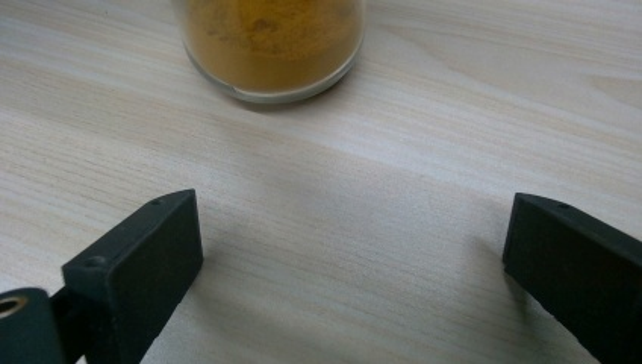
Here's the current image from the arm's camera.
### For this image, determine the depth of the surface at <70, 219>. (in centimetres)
approximately 12.2 cm

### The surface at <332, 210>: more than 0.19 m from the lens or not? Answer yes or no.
no

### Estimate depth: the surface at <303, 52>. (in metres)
approximately 0.126 m

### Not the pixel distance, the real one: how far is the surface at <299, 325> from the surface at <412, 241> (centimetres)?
approximately 4.9 cm

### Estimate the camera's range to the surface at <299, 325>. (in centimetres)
approximately 10.5 cm

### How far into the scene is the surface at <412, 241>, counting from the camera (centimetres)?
approximately 11.9 cm

